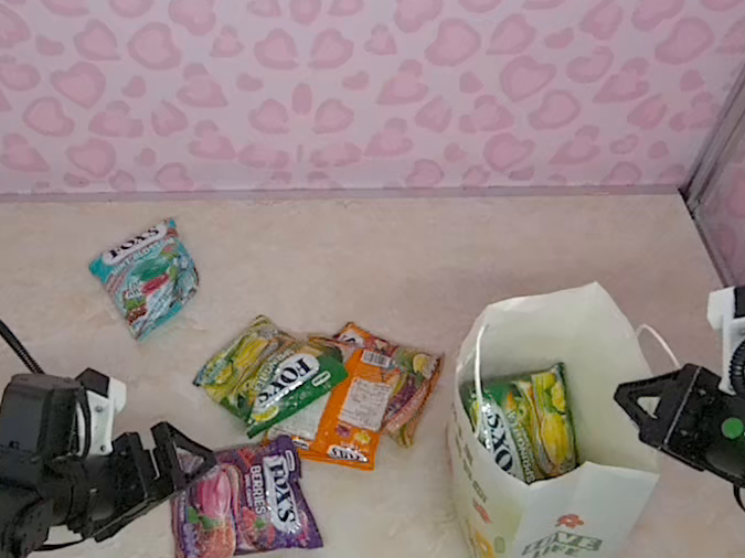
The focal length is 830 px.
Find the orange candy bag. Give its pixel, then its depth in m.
(382, 389), 0.964 m
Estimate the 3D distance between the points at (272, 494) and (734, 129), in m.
0.835
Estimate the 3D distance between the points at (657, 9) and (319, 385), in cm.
63.8
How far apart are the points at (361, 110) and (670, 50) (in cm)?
41.1
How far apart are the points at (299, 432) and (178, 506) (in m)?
0.162
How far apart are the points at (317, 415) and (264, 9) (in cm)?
50.6
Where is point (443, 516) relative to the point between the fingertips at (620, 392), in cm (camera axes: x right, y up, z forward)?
-10.3, -17.1, 21.5
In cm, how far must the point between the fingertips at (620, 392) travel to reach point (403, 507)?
31.4
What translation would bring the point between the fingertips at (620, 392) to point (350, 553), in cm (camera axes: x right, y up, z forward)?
-20.7, -20.3, 19.4
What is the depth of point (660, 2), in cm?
103.4
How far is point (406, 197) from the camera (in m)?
1.240
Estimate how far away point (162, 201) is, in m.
1.244
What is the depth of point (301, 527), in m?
0.884
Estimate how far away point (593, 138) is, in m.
1.200
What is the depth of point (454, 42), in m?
1.073
